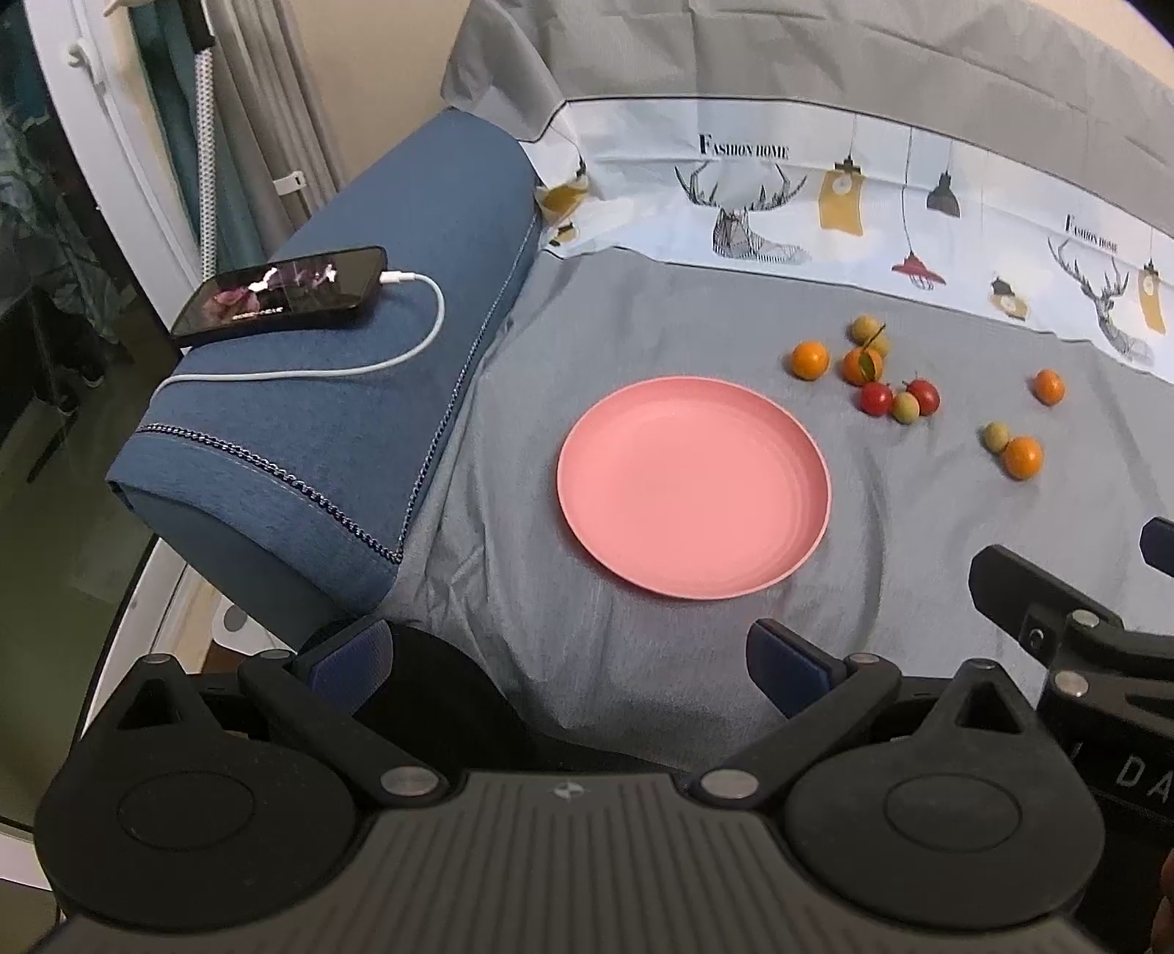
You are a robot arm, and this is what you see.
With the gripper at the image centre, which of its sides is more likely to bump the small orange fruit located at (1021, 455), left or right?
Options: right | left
right
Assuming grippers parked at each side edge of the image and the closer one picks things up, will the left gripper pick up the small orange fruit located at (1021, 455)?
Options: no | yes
no
